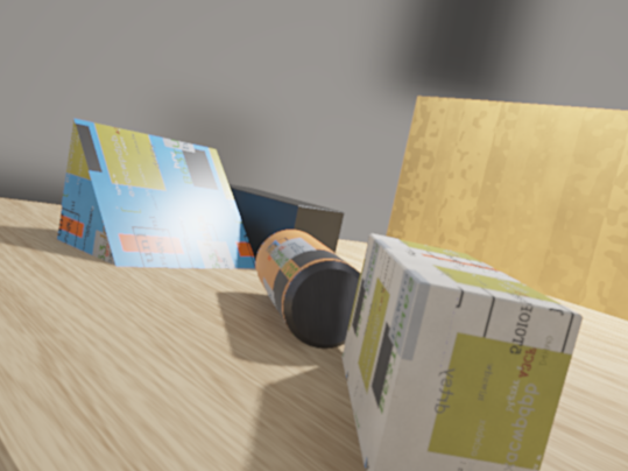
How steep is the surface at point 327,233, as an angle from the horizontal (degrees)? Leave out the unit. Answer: 90
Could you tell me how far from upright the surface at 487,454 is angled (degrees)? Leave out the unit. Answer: 0
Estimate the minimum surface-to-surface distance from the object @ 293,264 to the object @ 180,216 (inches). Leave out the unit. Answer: 3
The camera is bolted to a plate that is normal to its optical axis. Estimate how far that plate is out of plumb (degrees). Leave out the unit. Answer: 6
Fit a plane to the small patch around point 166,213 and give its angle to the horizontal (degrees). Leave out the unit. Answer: 48
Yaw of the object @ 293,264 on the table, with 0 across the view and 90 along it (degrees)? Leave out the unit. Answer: 78
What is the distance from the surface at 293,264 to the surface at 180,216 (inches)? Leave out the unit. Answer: 8
